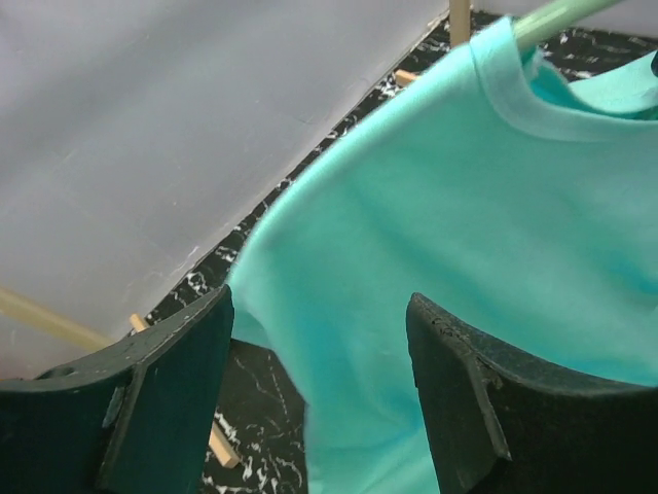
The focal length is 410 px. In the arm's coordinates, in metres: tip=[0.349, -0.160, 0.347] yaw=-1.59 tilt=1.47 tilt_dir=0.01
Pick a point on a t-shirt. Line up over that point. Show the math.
T-shirt: pixel (495, 195)
Where the gripper would land: (410, 444)
Offset right in the picture ~ 0.079 m
Offset up in the picture ~ 0.063 m
Picture right, in the arm's axes = (cos(yaw), sin(yaw)) = (cos(-1.59), sin(-1.59)) = (-0.019, -1.000)
Picture up, in the arm's axes = (-sin(yaw), cos(yaw)) = (1.000, -0.019)
Move = offset right * picture right + offset up * picture up = 0.079 * (-0.019, -1.000) + 0.063 * (1.000, -0.019) = (0.061, -0.080) m
New position = tip + move = (0.349, -0.160) + (0.061, -0.080) = (0.410, -0.240) m
Distance to move = sqrt(0.061**2 + (-0.080)**2) = 0.101 m
Lined up already (within 0.02 m)? 0.101 >= 0.02, so no
